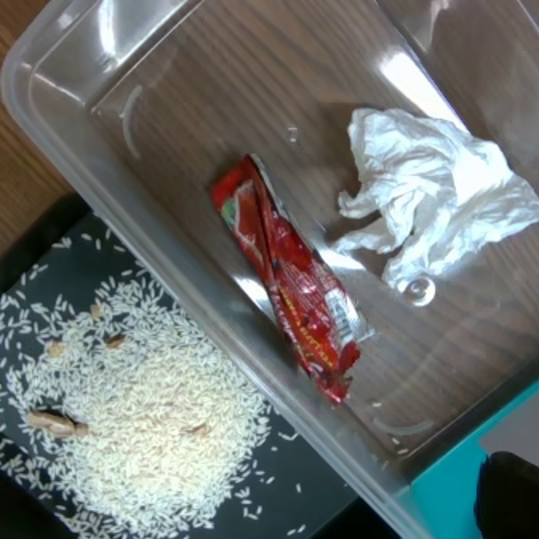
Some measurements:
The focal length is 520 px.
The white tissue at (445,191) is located 8 inches from the end effector's fingertips.
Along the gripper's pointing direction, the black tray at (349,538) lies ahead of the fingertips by 6 inches.
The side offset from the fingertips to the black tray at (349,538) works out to 3 inches right.
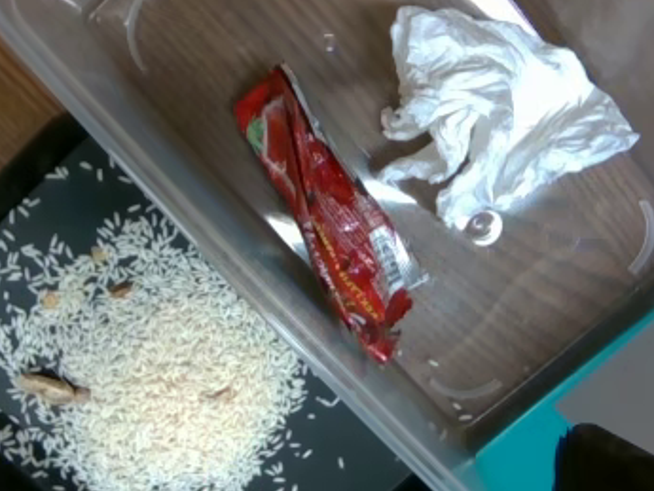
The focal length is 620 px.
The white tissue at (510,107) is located 8 inches from the end effector's fingertips.
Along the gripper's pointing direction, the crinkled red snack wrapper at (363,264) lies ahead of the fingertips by 7 inches.
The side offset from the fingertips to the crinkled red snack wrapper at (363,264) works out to 2 inches right.
